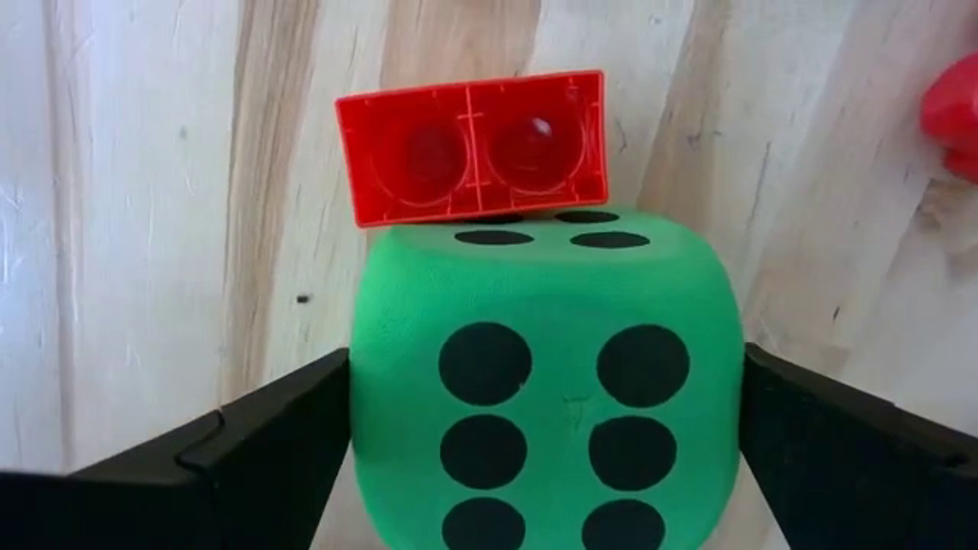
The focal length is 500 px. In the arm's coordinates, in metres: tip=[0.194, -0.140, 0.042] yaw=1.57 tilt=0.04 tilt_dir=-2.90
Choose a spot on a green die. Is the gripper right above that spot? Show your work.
Green die: at (549, 382)
Going straight down, the gripper lands at: (539, 365)
Gap right in the image ≈ 0.000 m
Gap up in the image ≈ 0.008 m (measured parallel to the ground, though from here the point appears below the landing spot)
Image right, in the arm's axes = (cos(yaw), sin(yaw)) = (cos(1.57), sin(1.57)) = (0.001, 1.000)
Image up, in the arm's axes = (-sin(yaw), cos(yaw)) = (-1.000, 0.001)
Move = gap right × image right + gap up × image up = 0.000 × (0.001, 1.000) + 0.008 × (-1.000, 0.001) = (-0.008, 0.000) m
Goal = tip + move = (0.194, -0.140) + (-0.008, 0.000) = (0.186, -0.140) m
Length of the move = √((-0.008)² + 0.000²) = 0.008 m
Lined up (within 0.02 m)? 0.008 < 0.02, so yes
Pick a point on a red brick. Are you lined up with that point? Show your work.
Red brick: at (474, 144)
Going straight down, the gripper lands at: (539, 365)
Gap right in the image ≈ -0.014 m
Gap up in the image ≈ 0.047 m
Image right, in the arm's axes = (cos(yaw), sin(yaw)) = (cos(1.57), sin(1.57)) = (0.001, 1.000)
Image up, in the arm's axes = (-sin(yaw), cos(yaw)) = (-1.000, 0.001)
Move = gap right × image right + gap up × image up = -0.014 × (0.001, 1.000) + 0.047 × (-1.000, 0.001) = (-0.047, -0.014) m
Goal = tip + move = (0.194, -0.140) + (-0.047, -0.014) = (0.147, -0.154) m
Length of the move = √((-0.047)² + (-0.014)²) = 0.049 m
Lined up (within 0.02 m)? 0.049 ≥ 0.02, so no
